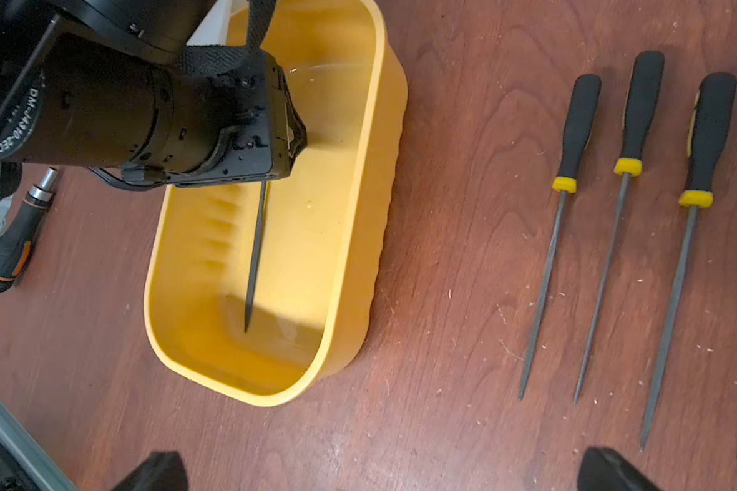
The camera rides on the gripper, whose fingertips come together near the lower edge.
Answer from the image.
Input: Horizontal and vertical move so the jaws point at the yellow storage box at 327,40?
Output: left by 1.8 inches and up by 2.8 inches
